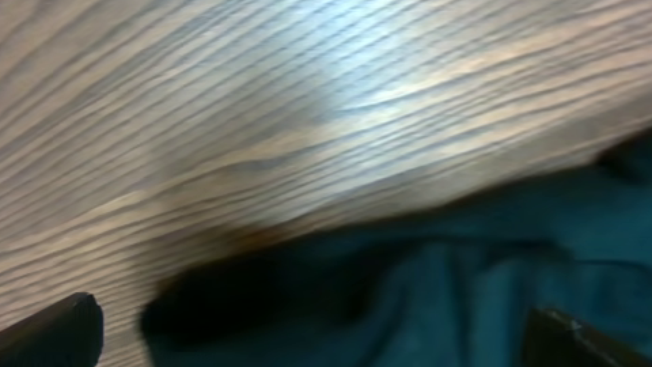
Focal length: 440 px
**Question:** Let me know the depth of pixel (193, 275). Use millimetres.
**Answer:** Depth: 257 mm.

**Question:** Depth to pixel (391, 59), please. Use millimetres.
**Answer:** About 238 mm.

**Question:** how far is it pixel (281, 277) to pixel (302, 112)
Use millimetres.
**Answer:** roughly 93 mm

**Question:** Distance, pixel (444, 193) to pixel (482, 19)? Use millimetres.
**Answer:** Just about 98 mm.

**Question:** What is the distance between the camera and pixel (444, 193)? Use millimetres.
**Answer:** About 256 mm from the camera.

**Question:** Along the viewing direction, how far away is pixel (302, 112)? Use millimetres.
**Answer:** It's roughly 241 mm from the lens.

